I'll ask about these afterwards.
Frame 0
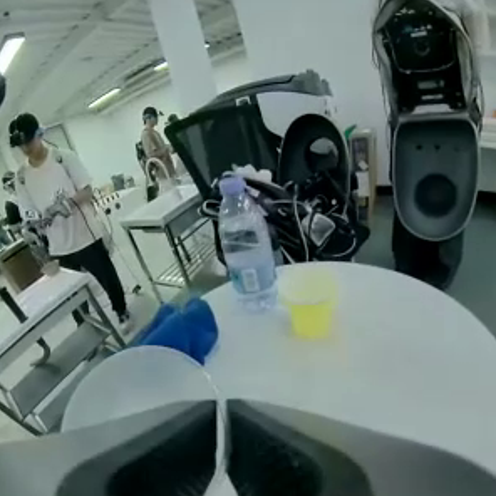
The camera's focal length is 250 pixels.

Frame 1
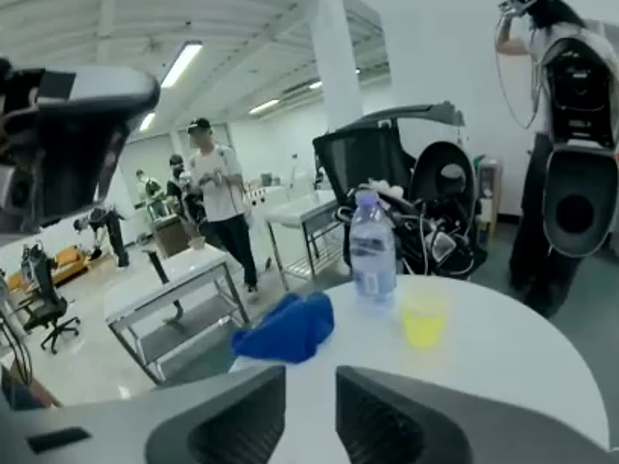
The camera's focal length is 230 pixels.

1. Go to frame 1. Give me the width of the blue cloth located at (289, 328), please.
0.085 meters
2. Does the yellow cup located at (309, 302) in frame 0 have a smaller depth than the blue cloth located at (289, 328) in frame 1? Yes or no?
Yes
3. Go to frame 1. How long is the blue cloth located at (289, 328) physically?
0.135 meters
